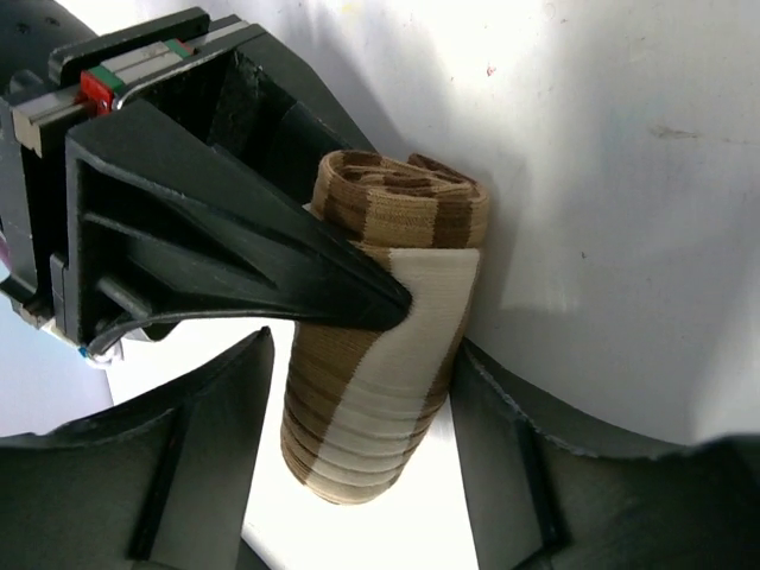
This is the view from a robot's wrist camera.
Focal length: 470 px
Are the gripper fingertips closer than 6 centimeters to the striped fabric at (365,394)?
Yes.
